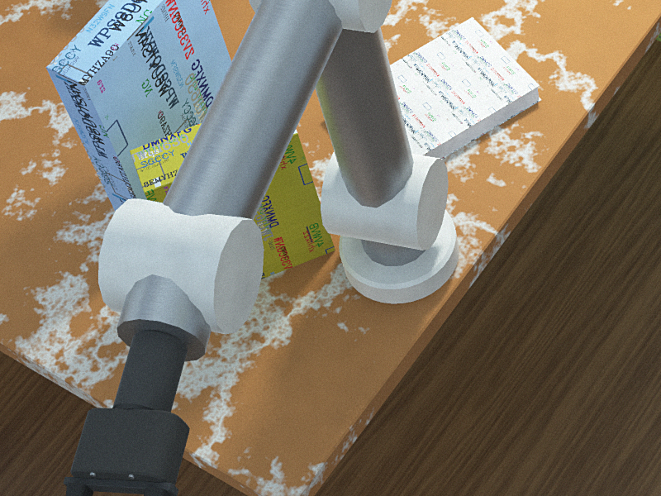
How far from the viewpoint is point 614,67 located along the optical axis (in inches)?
77.12

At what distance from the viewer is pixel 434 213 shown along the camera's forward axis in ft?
5.796

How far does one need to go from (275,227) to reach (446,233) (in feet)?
0.592

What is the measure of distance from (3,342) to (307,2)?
631 millimetres

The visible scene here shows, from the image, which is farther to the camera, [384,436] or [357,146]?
[384,436]

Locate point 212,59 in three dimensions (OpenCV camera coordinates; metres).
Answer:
(-0.127, -0.203, 1.873)

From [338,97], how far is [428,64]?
404 mm

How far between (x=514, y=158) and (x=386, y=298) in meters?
0.229

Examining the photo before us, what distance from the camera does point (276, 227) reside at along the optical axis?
5.972 feet

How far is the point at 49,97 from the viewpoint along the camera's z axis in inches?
82.63

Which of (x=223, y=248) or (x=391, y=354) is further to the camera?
(x=391, y=354)

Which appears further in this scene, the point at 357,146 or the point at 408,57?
the point at 408,57

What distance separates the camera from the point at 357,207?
173.8 centimetres

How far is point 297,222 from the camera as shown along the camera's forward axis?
1.826 m

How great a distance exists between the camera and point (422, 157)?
1.745 meters

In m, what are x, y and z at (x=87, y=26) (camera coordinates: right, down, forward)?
(-0.247, -0.224, 1.757)

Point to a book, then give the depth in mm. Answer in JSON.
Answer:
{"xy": [459, 90], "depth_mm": 1949}

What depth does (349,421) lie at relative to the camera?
69.03 inches
